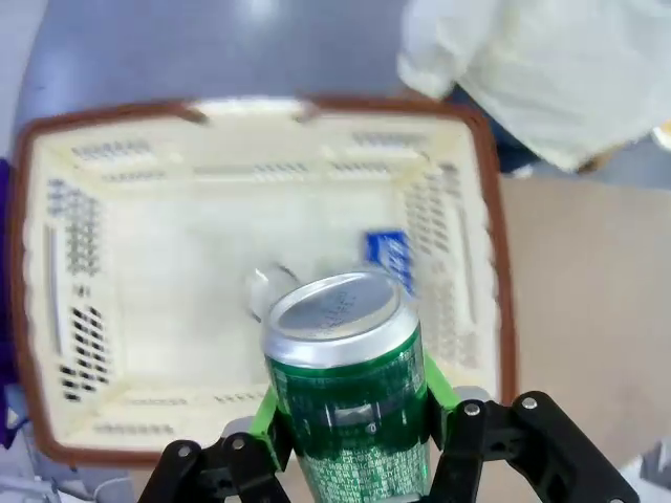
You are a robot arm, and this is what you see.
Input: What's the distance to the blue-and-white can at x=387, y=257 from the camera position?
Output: 42.8cm
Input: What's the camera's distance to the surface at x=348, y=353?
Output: 10.1cm
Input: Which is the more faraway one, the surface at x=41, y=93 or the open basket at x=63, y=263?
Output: the surface at x=41, y=93
